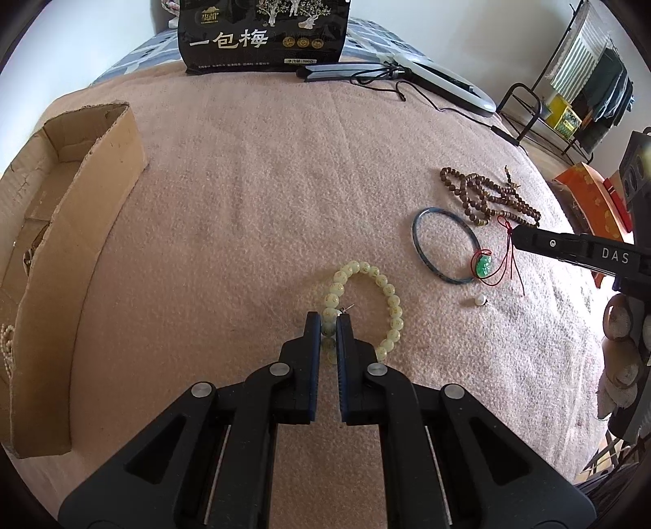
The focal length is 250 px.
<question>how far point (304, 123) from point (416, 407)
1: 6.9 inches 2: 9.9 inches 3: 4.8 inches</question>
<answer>2</answer>
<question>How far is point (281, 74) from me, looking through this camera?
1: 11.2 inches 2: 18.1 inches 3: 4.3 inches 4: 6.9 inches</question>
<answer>1</answer>
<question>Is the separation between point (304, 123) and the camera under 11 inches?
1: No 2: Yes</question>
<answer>2</answer>
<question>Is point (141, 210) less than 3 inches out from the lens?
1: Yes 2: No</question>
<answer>2</answer>
